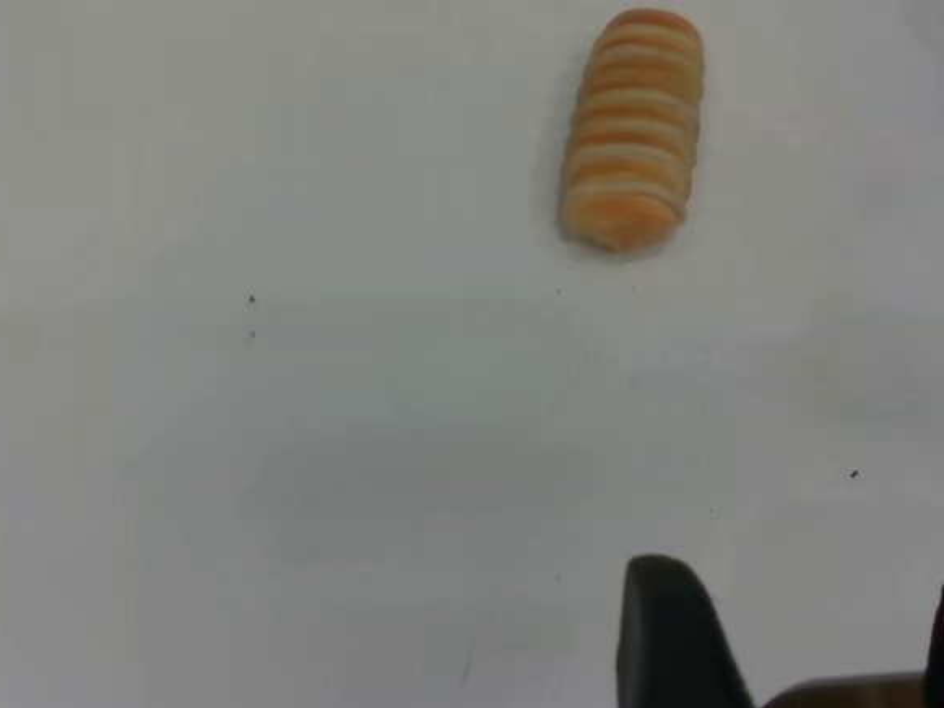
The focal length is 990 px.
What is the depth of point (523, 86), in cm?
57.0
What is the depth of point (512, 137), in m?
0.555
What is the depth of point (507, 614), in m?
0.431
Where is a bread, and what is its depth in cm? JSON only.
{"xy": [636, 120], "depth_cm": 50.7}
